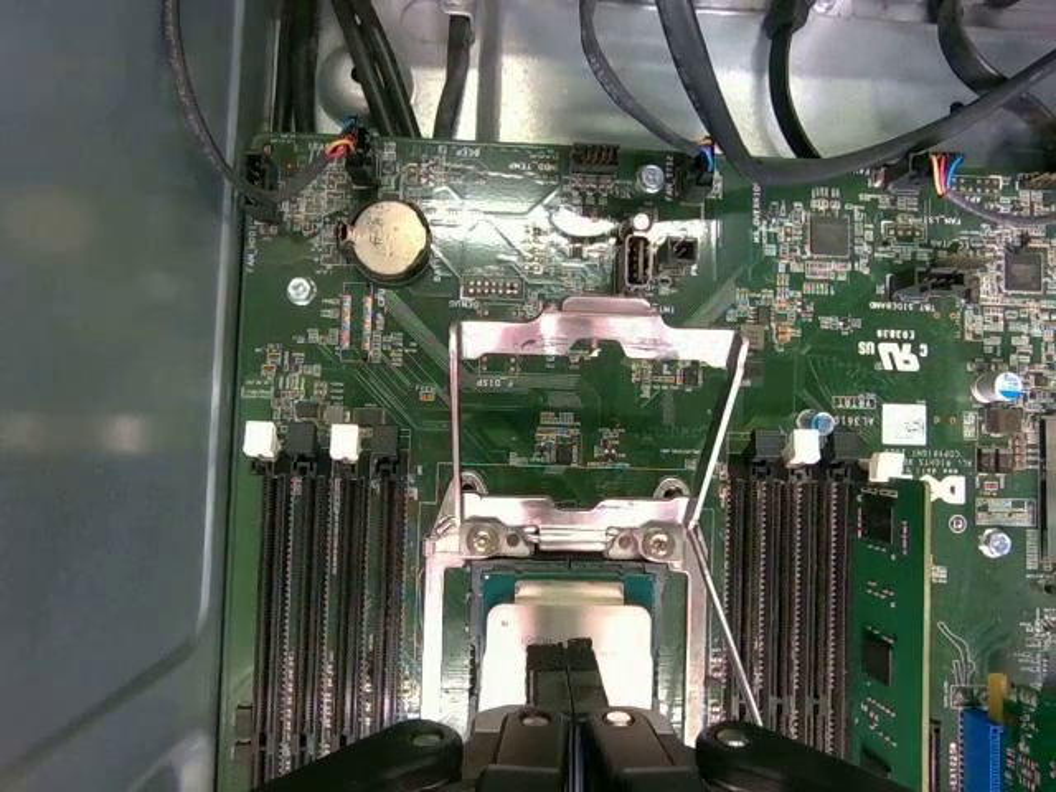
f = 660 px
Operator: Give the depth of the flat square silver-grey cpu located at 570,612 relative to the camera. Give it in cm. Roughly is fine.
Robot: 17 centimeters
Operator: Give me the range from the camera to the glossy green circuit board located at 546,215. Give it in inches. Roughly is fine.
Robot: 7 inches
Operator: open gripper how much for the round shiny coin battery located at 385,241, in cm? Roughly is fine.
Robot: 2 centimeters
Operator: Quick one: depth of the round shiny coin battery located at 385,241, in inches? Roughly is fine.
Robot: 7 inches
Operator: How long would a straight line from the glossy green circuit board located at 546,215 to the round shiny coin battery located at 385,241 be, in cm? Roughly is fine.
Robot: 4 centimeters
